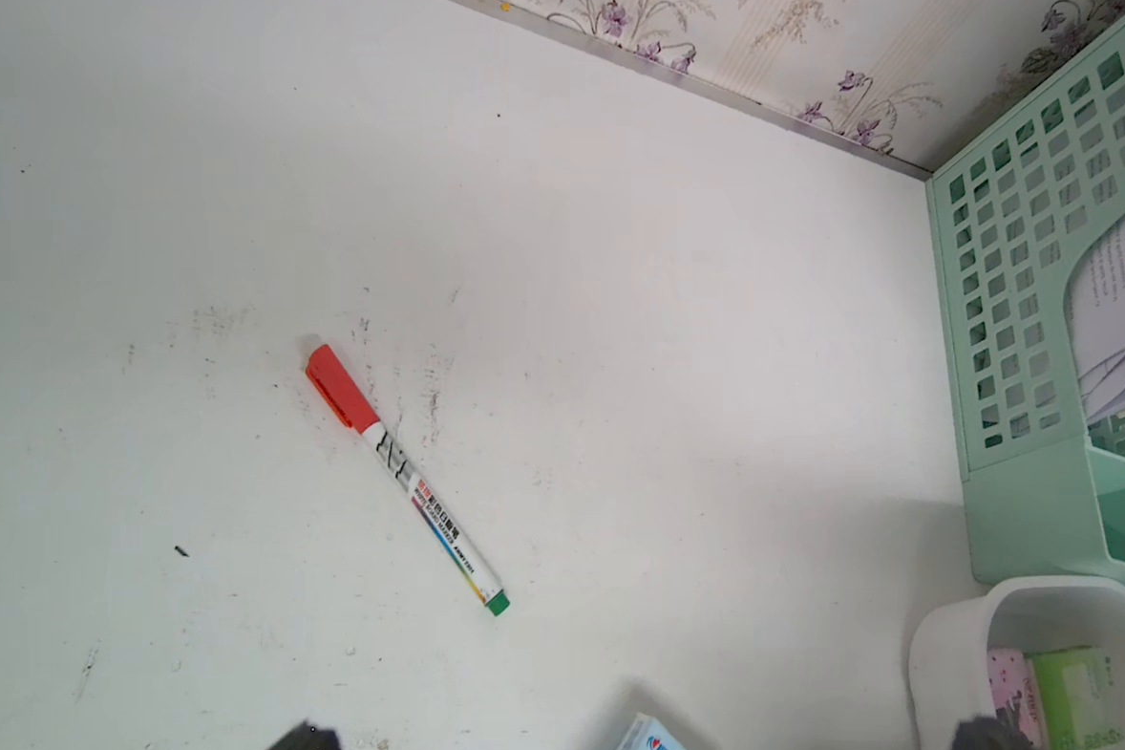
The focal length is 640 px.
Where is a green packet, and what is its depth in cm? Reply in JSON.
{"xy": [1078, 697], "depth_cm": 38.2}
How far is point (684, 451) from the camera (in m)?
0.372
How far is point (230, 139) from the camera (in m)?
0.325
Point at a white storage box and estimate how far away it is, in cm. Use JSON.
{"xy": [950, 644], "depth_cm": 35.5}
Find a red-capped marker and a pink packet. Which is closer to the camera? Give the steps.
Red-capped marker: at (404, 477), depth ≈ 29.6 cm
Pink packet: at (1016, 697), depth ≈ 36.7 cm
Compare the depths: 29.6 < 36.7
Closer to the camera: red-capped marker
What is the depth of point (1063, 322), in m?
0.417
